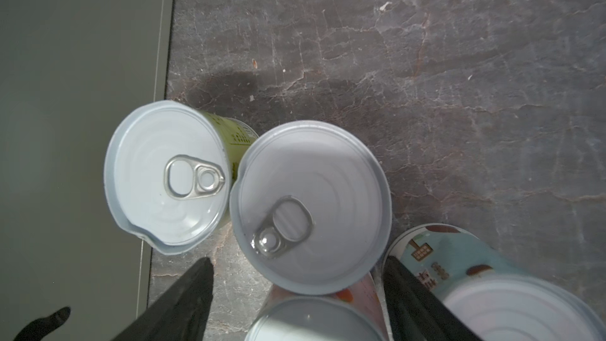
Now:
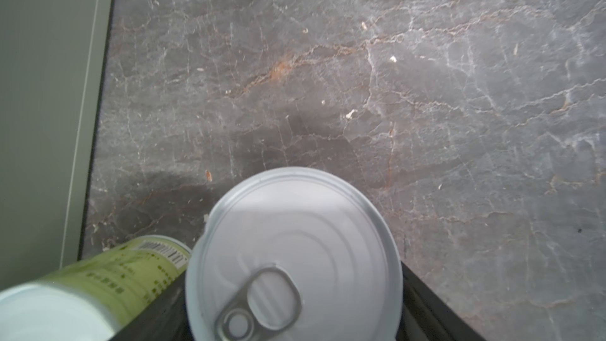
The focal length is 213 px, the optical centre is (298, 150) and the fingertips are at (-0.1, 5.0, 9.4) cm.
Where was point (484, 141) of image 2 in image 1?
[529, 31]
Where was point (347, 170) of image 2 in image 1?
[376, 59]
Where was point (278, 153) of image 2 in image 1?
[313, 44]
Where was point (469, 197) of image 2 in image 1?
[501, 88]
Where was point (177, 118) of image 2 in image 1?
[231, 15]
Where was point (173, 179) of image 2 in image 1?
[227, 66]
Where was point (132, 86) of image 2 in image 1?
out of view
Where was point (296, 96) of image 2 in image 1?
out of view
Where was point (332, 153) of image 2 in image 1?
[363, 44]
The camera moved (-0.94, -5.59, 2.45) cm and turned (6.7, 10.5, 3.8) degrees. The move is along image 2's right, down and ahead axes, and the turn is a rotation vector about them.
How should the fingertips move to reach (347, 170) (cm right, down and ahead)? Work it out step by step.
In image 1: (376, 59)
Lens distortion: small, but non-square pixels can throw off triangulation
Estimated depth ≈ 13.9 cm
Right of the camera = (x − centre x) × depth ÷ focal length = (347 − 298) × 13.9 ÷ 213 = 3.2 cm
Down from the camera = (y − centre y) × depth ÷ focal length = (170 − 150) × 13.9 ÷ 213 = 1.3 cm
Offset = (right, down, depth) − fingertips = (3.2, 1.3, 13.9) − (-0.1, 5.0, 9.4) = (3.3, -3.7, 4.5) cm
Is that point where the fingertips would close? no
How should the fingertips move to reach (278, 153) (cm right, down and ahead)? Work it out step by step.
In image 1: (313, 44)
Lens distortion: small, but non-square pixels can throw off triangulation
Estimated depth ≈ 14.0 cm
Right of the camera = (x − centre x) × depth ÷ focal length = (278 − 298) × 14.0 ÷ 213 = -1.3 cm
Down from the camera = (y − centre y) × depth ÷ focal length = (153 − 150) × 14.0 ÷ 213 = 0.2 cm
Offset = (right, down, depth) − fingertips = (-1.3, 0.2, 14.0) − (-0.1, 5.0, 9.4) = (-1.2, -4.8, 4.6) cm
Is that point where the fingertips would close? no
